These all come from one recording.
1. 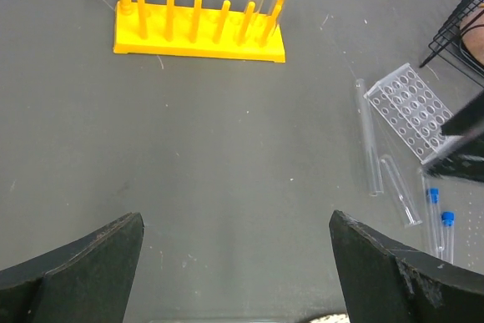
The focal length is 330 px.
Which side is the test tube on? Right.
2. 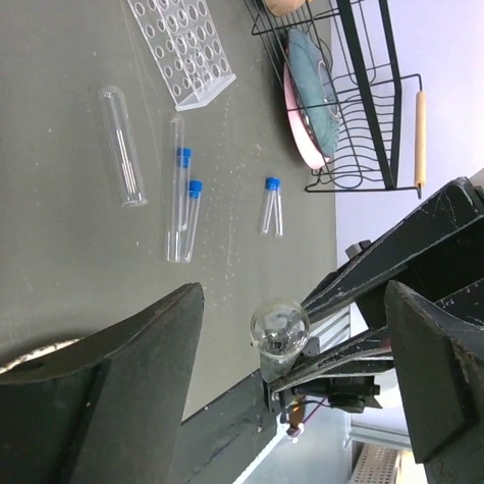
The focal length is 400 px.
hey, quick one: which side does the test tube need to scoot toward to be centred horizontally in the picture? Right.
